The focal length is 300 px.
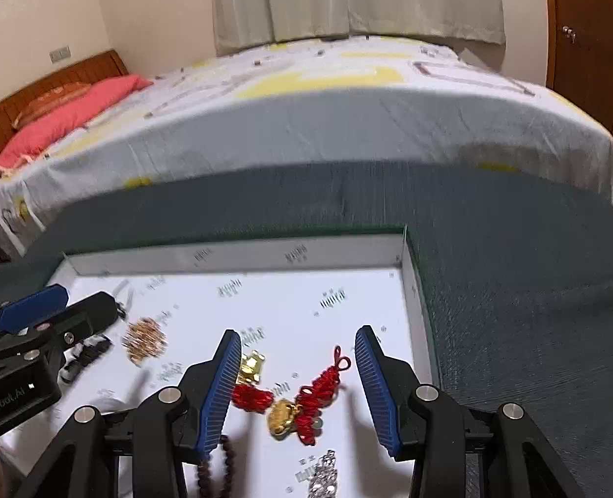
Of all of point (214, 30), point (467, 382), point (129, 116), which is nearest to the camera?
point (467, 382)

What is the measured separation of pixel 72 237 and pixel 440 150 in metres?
0.529

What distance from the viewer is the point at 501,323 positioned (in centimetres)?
16.0

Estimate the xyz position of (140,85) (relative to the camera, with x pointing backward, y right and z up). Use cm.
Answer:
(-124.4, -86.4, 87.6)

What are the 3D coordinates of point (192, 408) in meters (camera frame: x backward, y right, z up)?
(-0.070, -0.031, -0.044)

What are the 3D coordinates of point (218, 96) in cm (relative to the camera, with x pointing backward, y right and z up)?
(-47.7, -15.5, 27.6)

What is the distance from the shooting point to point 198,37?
147.1 cm

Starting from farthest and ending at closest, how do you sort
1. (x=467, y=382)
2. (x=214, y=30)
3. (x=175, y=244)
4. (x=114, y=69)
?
(x=114, y=69), (x=214, y=30), (x=175, y=244), (x=467, y=382)

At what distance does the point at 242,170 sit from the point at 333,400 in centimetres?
33.5

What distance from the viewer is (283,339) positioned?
0.584 feet

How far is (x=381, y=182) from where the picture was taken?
323 mm

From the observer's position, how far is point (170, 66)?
5.285ft

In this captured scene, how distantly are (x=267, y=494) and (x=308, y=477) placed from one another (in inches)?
0.89

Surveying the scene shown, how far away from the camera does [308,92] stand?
357 mm

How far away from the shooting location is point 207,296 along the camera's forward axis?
8.37 inches

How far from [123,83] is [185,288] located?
152.7 centimetres

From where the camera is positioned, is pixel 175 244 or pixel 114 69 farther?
pixel 114 69

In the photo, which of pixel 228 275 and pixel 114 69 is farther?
pixel 114 69

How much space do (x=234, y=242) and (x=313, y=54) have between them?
870 millimetres

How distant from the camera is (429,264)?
213 mm

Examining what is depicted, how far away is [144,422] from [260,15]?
186.9 centimetres

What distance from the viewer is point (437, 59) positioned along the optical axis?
628mm

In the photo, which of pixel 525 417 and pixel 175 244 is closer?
pixel 525 417
